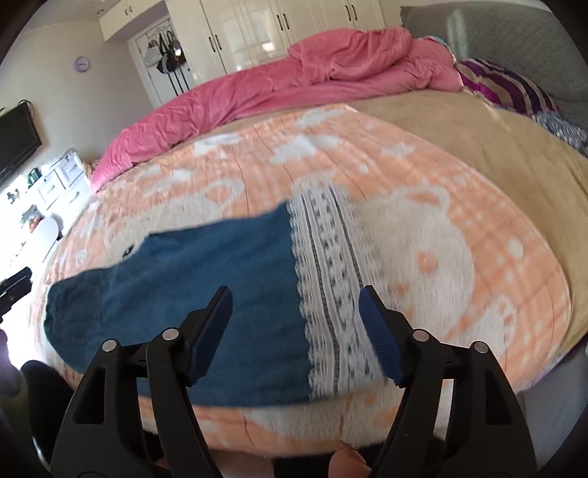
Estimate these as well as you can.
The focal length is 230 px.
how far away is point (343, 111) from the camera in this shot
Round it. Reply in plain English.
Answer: The camera sees point (343, 111) at a depth of 53 cm.
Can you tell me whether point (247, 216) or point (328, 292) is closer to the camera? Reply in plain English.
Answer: Checking point (247, 216) against point (328, 292), the one with less depth is point (328, 292).
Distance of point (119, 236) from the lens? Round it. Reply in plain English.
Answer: The estimated depth of point (119, 236) from the camera is 38 cm.
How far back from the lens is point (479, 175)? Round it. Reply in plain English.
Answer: Seen from the camera, point (479, 175) lies at a depth of 24 cm.
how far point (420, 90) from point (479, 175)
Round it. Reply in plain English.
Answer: The distance of point (420, 90) from point (479, 175) is about 66 cm.
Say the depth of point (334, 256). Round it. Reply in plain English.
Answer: The depth at point (334, 256) is 19 cm.
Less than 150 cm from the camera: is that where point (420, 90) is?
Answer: Yes.
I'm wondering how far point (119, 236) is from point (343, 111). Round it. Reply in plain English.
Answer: The vector from point (343, 111) to point (119, 236) has a length of 62 cm.
